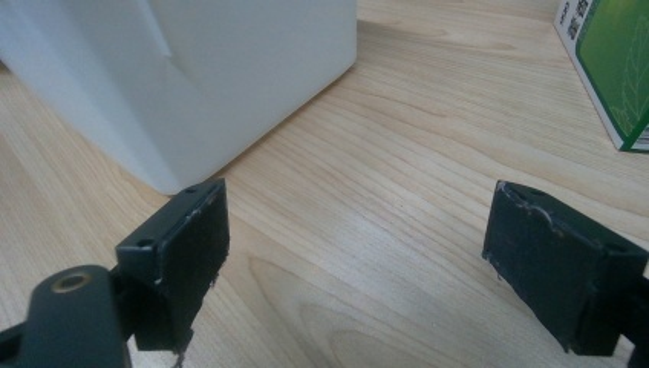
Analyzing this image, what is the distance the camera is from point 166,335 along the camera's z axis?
66 mm

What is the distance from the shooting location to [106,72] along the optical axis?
0.113 meters

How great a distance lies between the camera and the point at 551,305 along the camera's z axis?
7.3cm

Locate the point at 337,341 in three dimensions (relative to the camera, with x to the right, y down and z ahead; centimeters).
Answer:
(0.5, 5.4, 11.3)

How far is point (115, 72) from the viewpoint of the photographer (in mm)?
115

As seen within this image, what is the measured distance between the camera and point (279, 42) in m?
0.166

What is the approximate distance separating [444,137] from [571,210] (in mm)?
107

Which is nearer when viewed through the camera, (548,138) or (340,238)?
(340,238)

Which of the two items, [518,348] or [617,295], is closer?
[617,295]

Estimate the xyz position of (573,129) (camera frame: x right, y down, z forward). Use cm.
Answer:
(12.8, -2.8, 16.9)

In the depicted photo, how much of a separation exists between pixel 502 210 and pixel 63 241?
184mm

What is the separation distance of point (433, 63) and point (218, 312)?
20.1 cm

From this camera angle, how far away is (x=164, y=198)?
16.8 cm

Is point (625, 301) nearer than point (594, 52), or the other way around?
point (625, 301)

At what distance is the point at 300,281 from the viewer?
0.129 meters

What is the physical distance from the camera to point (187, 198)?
82mm

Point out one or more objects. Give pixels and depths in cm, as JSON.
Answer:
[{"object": "white box", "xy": [199, 69], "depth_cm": 13.8}, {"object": "carton", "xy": [613, 69], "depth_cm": 16.5}]
